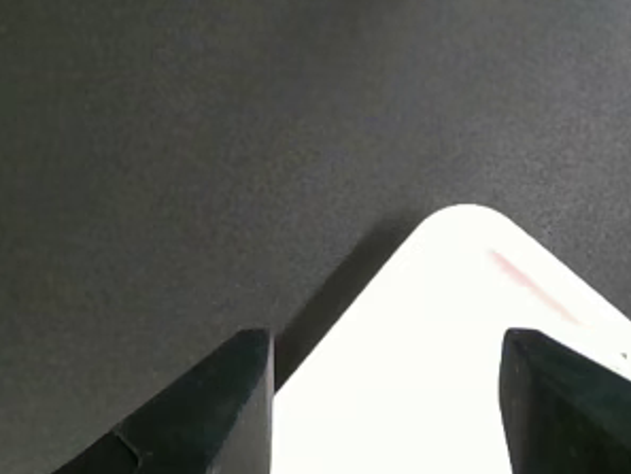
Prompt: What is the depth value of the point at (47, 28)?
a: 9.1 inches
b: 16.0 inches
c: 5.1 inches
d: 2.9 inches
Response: b

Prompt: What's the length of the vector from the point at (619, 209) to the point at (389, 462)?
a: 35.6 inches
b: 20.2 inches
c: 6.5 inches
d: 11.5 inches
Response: c

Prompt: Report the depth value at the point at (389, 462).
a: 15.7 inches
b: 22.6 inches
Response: a

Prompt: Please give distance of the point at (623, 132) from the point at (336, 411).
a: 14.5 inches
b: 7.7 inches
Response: b

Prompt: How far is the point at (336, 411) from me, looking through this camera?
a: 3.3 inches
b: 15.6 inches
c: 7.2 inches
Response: b

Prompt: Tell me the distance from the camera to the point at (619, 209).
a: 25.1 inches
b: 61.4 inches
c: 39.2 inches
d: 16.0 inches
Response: d

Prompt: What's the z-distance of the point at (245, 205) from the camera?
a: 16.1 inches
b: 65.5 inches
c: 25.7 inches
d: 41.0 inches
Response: a

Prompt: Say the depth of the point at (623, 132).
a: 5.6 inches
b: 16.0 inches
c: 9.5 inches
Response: b

